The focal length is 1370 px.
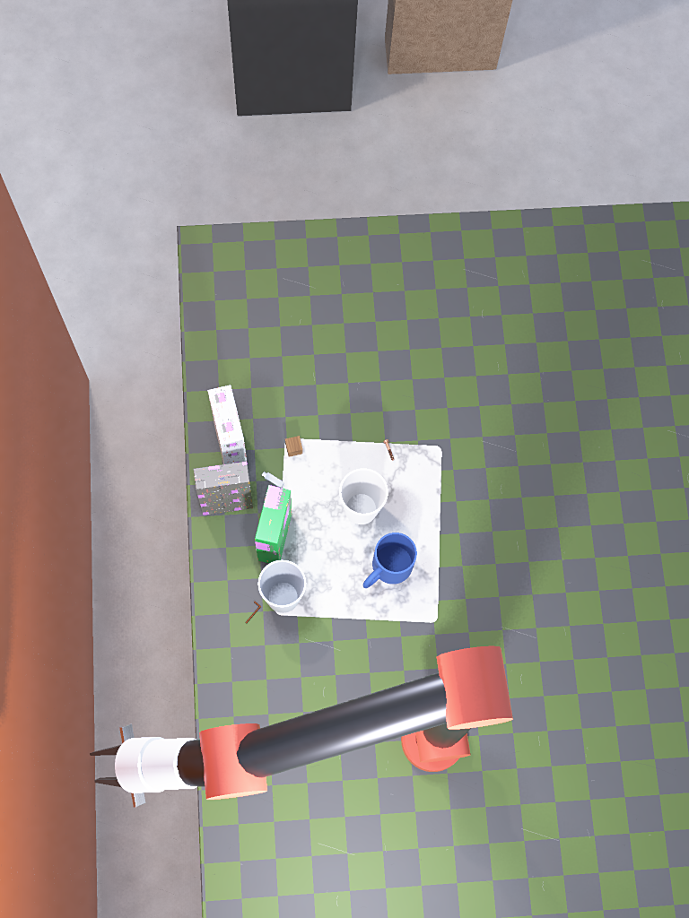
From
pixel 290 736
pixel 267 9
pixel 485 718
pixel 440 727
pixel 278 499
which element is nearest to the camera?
pixel 485 718

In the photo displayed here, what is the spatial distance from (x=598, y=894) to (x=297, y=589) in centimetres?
68.4

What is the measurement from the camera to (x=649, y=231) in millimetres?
2516

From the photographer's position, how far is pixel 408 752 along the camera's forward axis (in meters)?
2.193

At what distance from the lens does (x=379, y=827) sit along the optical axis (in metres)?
2.192

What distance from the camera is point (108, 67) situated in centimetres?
348.7

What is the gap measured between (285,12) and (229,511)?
1.304 m

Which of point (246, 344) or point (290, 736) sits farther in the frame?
point (246, 344)

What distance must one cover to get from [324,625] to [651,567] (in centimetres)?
56.6

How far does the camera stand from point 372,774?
2216mm

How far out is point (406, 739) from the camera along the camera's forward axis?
7.215 ft

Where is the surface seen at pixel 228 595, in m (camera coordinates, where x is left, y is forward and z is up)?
(0.195, 2.295, -0.229)

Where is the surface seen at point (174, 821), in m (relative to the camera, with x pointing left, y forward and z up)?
(0.366, 2.948, -0.781)

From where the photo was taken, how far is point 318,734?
65.61 inches

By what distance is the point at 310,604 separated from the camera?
7.520ft

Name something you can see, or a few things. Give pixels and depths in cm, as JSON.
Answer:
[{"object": "cube", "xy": [293, 446], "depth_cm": 234.6}, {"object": "box", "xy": [274, 524], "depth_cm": 216.8}]

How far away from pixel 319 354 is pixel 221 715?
2.144ft

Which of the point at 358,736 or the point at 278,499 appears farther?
the point at 278,499
